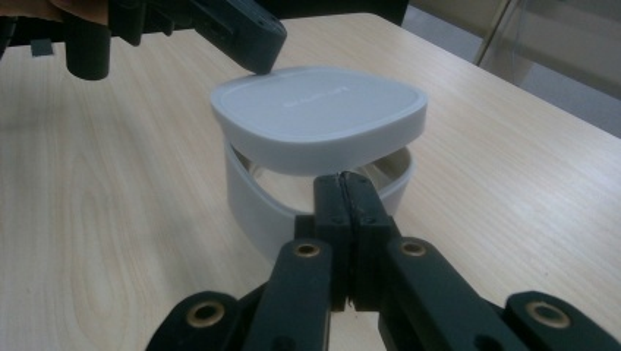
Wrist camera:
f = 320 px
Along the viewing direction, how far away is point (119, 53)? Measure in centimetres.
38.8 centimetres

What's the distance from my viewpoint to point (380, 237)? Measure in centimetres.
7.5 centimetres

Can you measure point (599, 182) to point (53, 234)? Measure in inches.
18.5 inches

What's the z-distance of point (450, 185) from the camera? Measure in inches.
11.3 inches

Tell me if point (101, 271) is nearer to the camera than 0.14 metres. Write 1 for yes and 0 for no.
0

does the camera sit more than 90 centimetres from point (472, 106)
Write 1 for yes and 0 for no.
0

